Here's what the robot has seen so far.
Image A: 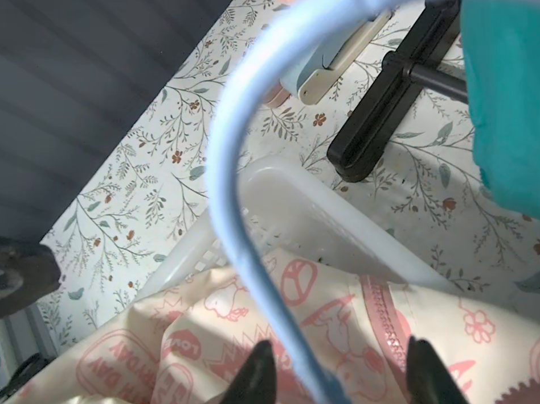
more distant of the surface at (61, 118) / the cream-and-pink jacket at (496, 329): The surface at (61, 118)
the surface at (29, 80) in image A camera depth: 55.9 centimeters
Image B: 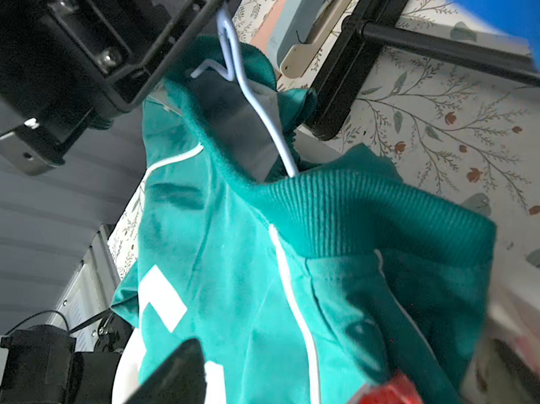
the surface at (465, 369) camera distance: 14.5 centimeters
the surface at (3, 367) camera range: 47.6 centimeters
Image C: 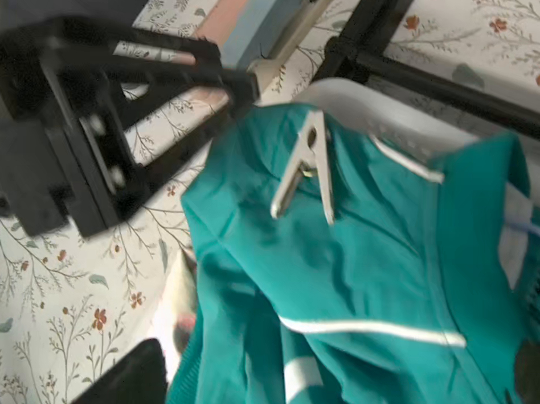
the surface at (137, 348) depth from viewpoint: 10.1 centimeters
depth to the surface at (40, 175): 16.2 centimeters
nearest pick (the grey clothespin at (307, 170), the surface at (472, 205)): The surface at (472, 205)
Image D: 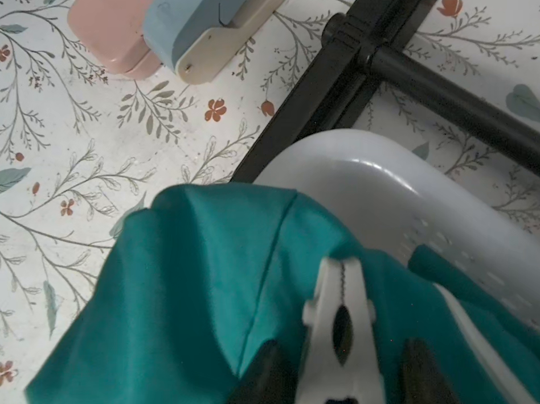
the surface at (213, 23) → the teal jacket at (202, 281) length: 19.0 centimeters
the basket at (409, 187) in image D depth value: 12.7 centimeters
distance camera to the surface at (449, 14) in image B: 33.6 centimeters
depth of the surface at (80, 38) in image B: 14.8 centimeters
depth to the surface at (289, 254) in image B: 14.8 centimeters
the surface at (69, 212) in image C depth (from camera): 16.7 centimeters
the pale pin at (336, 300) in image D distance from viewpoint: 8.9 centimeters
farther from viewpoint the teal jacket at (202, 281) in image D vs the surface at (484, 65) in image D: The surface at (484, 65) in image D
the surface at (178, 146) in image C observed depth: 17.4 centimeters
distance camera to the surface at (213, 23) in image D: 25.0 centimeters
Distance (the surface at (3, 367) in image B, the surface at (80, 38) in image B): 43.2 centimeters
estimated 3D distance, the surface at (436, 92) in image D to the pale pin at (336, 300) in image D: 14.7 centimeters
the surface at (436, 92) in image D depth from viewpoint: 19.0 centimeters
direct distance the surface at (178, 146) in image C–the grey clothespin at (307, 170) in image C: 6.4 centimeters
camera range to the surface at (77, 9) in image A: 54.3 centimeters
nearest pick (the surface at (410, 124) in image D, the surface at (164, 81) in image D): The surface at (410, 124) in image D
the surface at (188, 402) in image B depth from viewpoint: 9.3 centimeters
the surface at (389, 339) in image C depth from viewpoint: 17.5 centimeters
